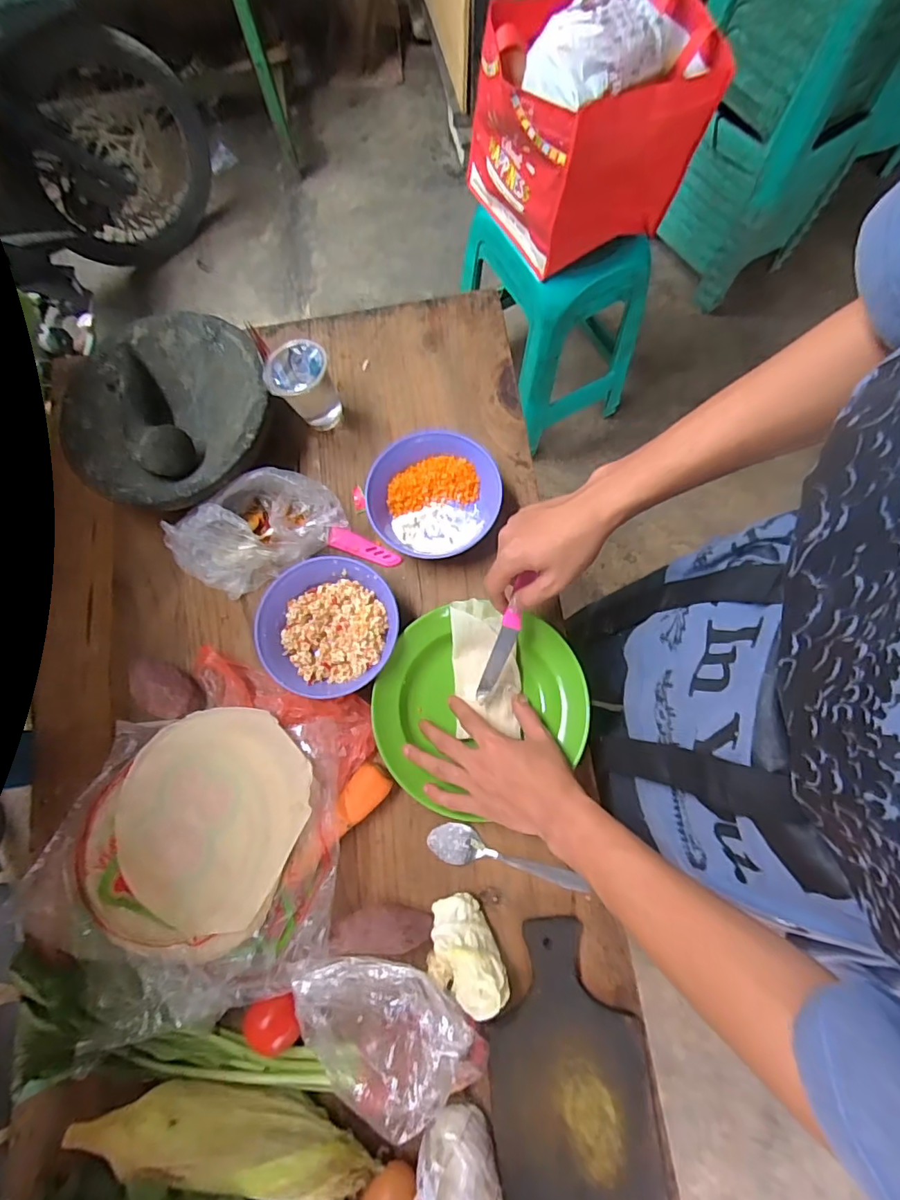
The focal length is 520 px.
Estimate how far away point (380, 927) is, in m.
0.478
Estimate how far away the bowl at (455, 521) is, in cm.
59.8
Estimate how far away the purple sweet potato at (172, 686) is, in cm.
55.5
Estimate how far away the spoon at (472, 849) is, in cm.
51.3
